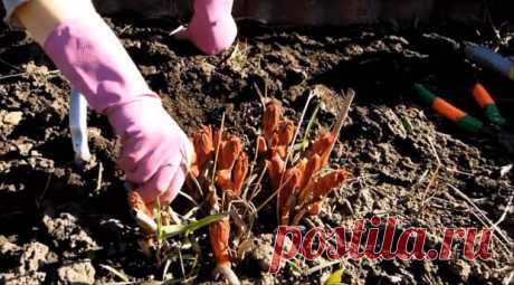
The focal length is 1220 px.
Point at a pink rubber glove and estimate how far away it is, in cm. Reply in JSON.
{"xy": [122, 103], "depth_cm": 141.8}
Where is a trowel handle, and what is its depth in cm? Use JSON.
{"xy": [78, 126], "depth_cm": 151.2}
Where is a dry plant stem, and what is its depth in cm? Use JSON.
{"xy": [292, 149], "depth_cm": 153.5}
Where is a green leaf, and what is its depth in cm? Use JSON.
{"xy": [190, 226], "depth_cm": 142.5}
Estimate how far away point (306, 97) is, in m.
1.703
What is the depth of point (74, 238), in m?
1.452
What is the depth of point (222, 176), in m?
1.476
